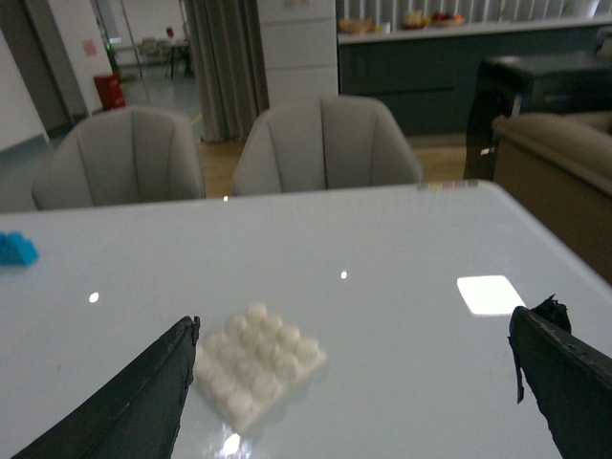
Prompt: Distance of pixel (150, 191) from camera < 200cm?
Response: yes

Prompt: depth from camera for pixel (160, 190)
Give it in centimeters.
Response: about 100.7cm

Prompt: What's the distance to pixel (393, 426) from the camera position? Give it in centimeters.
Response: about 38.0cm

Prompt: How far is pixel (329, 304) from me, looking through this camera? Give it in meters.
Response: about 0.548m

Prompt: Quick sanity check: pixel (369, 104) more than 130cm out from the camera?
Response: no

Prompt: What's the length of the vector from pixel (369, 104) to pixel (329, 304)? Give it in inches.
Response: about 24.8in

